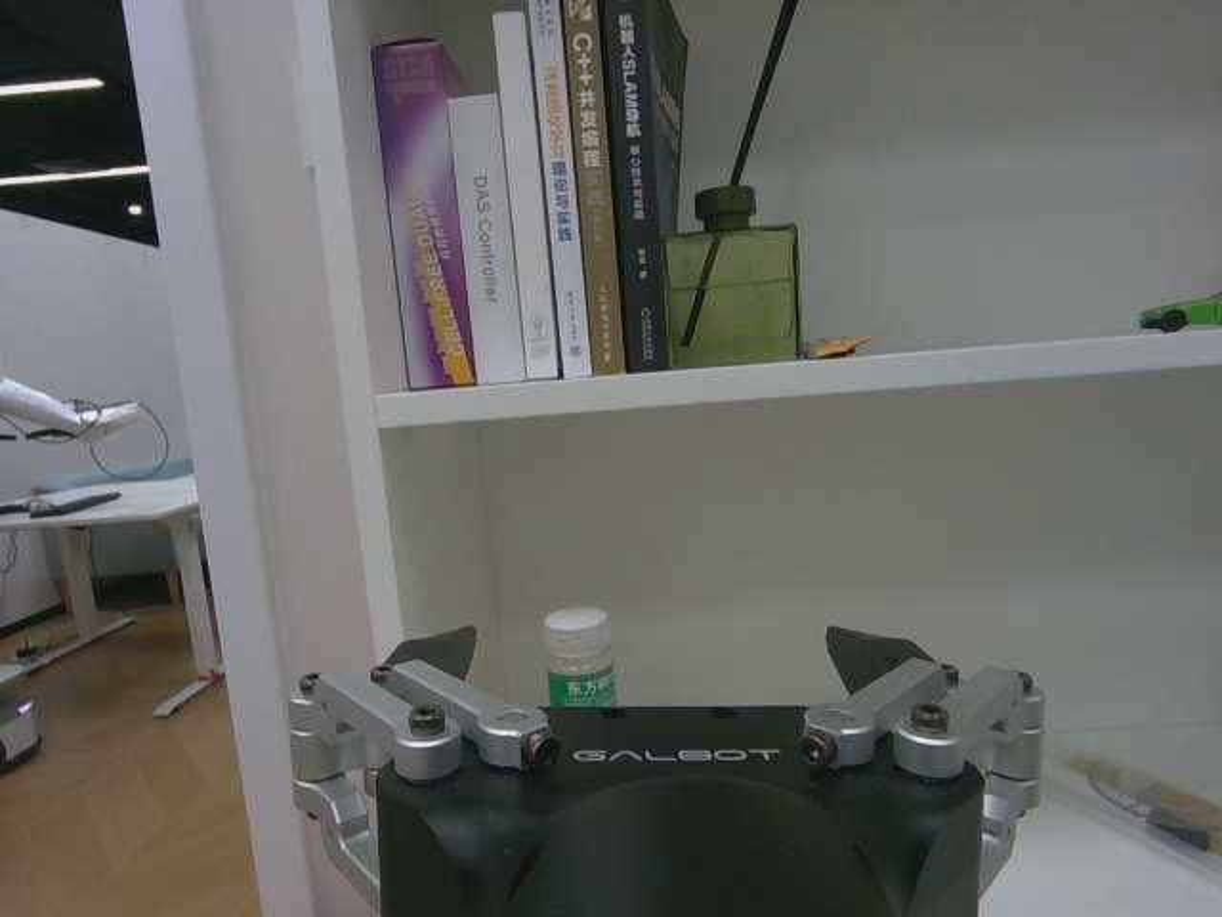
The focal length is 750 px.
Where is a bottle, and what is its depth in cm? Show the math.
Pixel: (575, 631)
Edge pixels: (548, 660), (609, 655)
Apparent size = √((609 - 548)² + (660 - 655)²) = 61 px
Actual size ≈ 3.6 cm
Distance = focal length · actual size / apparent size = 750 · 3.6 / 61 = 44.3 cm
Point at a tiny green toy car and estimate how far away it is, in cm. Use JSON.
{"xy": [1173, 316], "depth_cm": 44.5}
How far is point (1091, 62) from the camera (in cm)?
59.0
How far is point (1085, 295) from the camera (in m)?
0.61
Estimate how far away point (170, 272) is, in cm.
64.5
